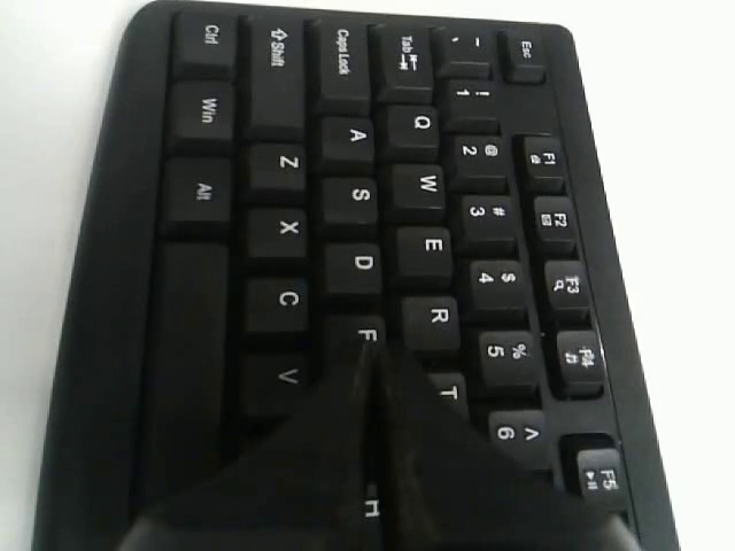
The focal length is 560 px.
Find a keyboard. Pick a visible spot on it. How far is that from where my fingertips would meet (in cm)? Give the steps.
Where the fingertips would meet: at (374, 410), depth ≈ 12.0 cm
Keyboard: at (319, 180), depth ≈ 15.0 cm
Ahead = object depth − fingertip depth = 15.0 − 12.0 = 3.0 cm
Right of the fingertips ≈ -1.4 cm
Down from the fingertips ≈ -5.3 cm
Total distance = √(ahead² + right² + down²) = √(3.0² + (-1.4)² + (-5.3)²) = 6.2 cm
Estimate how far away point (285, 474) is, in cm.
6.5
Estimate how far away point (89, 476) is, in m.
0.121
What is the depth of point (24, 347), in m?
0.140
